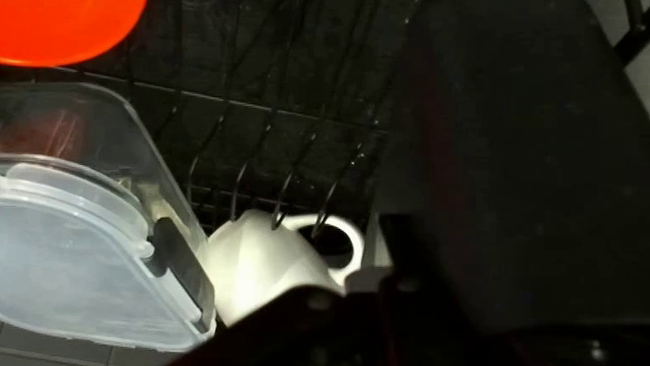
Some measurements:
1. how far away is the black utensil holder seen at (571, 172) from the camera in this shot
12.2cm.
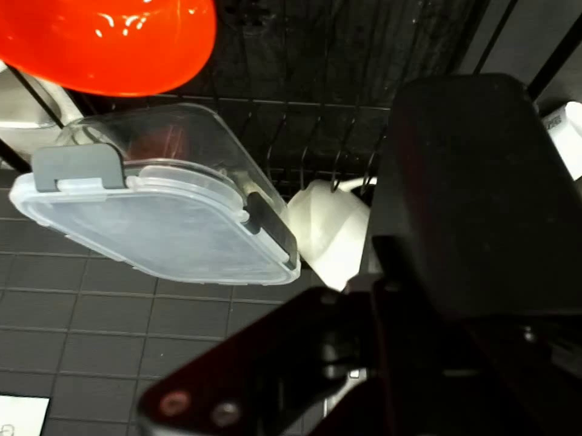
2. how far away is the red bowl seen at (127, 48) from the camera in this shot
26.0cm.
